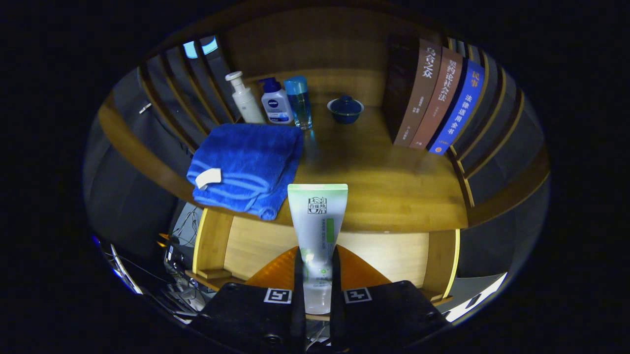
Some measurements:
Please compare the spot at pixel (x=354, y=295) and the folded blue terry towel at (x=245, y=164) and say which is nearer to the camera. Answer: the spot at pixel (x=354, y=295)
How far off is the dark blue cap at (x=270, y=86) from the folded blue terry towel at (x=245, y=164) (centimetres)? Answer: 19.0 cm
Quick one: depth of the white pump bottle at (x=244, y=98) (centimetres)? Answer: 25.4 cm
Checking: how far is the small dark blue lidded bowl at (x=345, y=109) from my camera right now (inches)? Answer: 11.6 in
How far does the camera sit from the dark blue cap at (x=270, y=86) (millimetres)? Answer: 251 mm
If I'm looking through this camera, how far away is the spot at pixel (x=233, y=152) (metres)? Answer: 0.236 m
